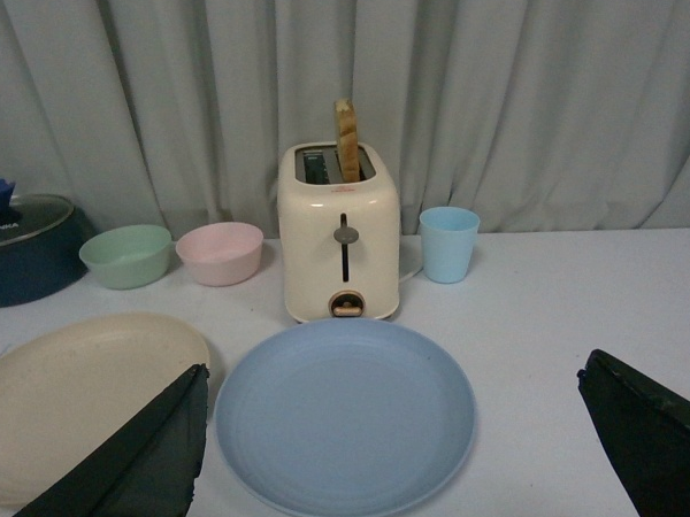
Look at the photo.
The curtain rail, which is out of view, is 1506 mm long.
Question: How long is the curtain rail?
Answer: The curtain rail is 1506 mm long.

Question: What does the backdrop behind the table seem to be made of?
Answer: It seems to be made of grey fabric, hanging in folds like a curtain.

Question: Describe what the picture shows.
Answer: A cream toaster with a slice of bread sticking out stands on a white table among plates, bowls, a light blue cup and a dark pot, with dark gripper fingers at the edges.

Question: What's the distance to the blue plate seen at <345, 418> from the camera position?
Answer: I'd say 407 mm.

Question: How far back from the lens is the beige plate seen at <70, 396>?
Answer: Its depth is about 436 mm.

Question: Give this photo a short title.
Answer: Toaster and pastel tableware

